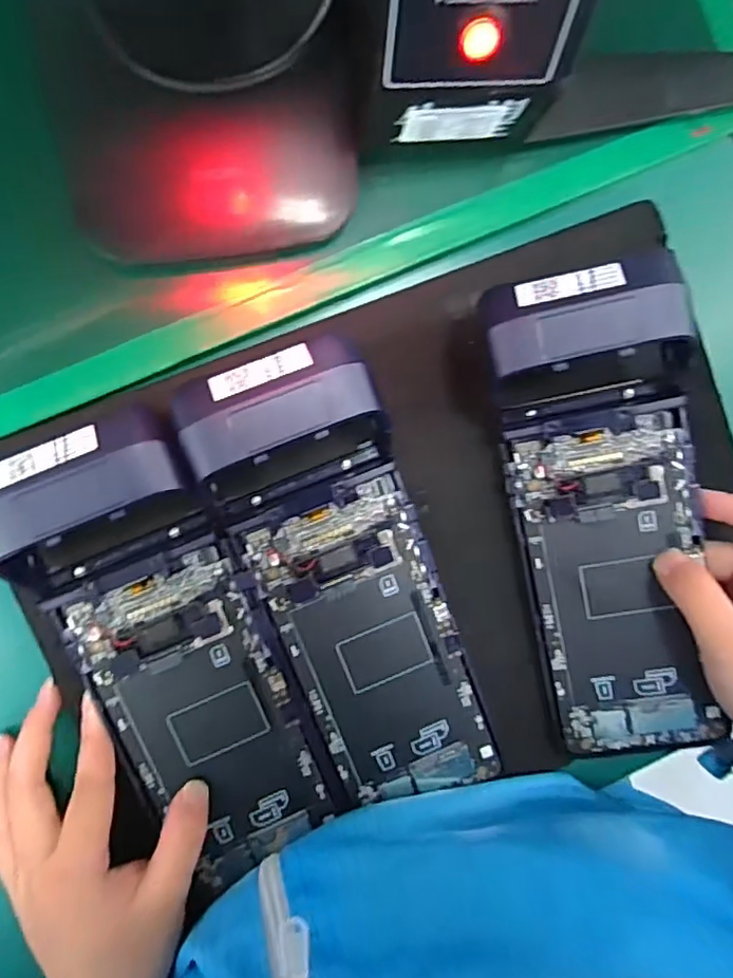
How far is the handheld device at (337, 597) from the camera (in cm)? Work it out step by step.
Edges: (255, 359), (415, 792)
True size ≈ 20.8 cm
Size in pixels = sqrt((415 - 255)^2 + (792 - 359)^2) = 462 px
Focal length ≈ 640 px
Distance = focal length * true size / size in pixels = 640 * 20.8 / 462 = 28.8 cm
